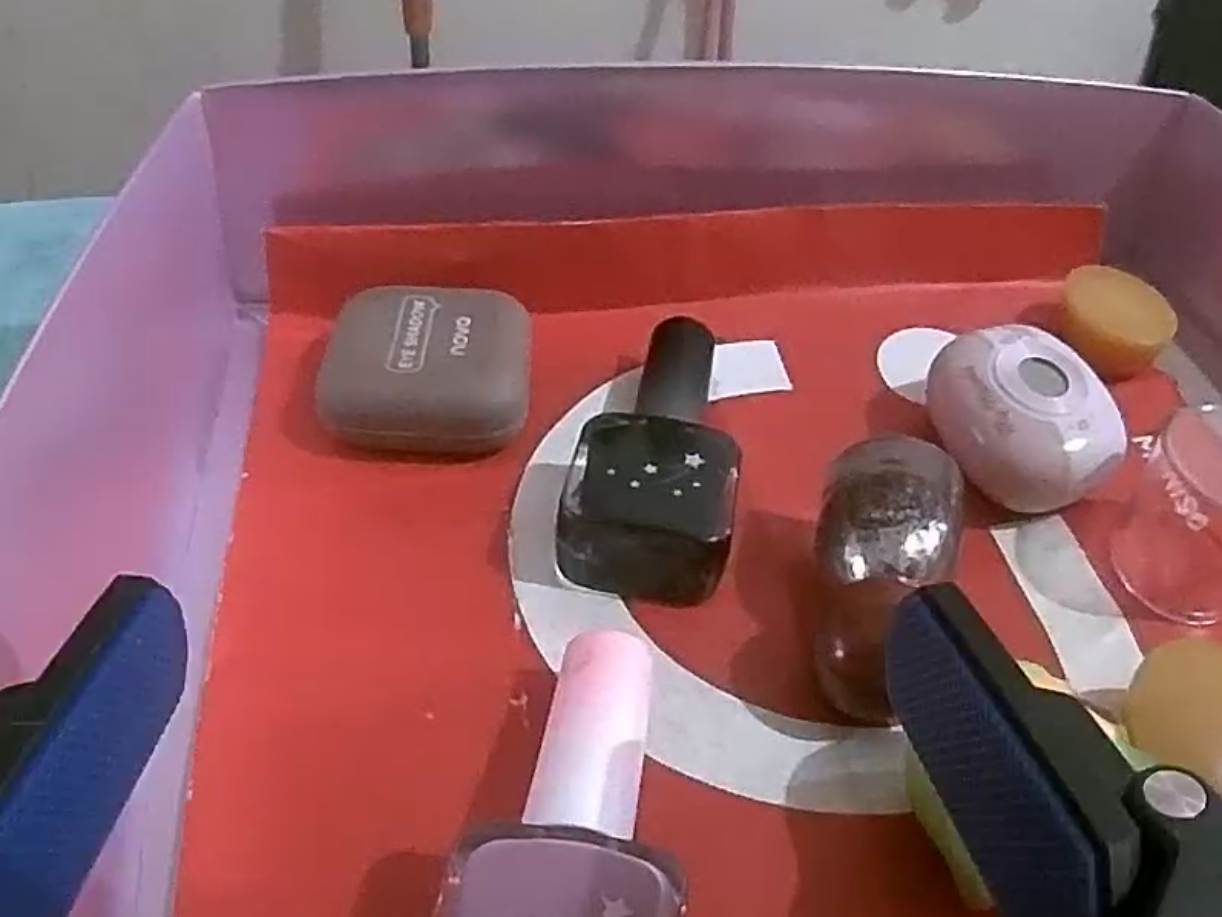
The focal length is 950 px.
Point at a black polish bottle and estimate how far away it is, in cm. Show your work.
Pixel: (655, 497)
Edges: (576, 446), (738, 471)
Apparent size = sqrt((738 - 576)^2 + (471 - 446)^2) = 164 px
Physical size: about 3.3 cm
Depth = focal length * physical size / apparent size = 950 * 3.3 / 164 = 19.1 cm
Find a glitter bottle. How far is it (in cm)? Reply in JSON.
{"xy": [885, 543], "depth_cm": 16.6}
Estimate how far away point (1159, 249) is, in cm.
27.8
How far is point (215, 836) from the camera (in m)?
0.14
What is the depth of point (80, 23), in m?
1.09
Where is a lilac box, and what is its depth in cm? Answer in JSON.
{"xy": [49, 459], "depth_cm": 13.5}
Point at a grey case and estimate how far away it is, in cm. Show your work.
Pixel: (425, 370)
Edges: (318, 369), (529, 374)
Apparent size = sqrt((529 - 318)^2 + (374 - 369)^2) = 211 px
Physical size: about 4.9 cm
Depth = focal length * physical size / apparent size = 950 * 4.9 / 211 = 22.1 cm
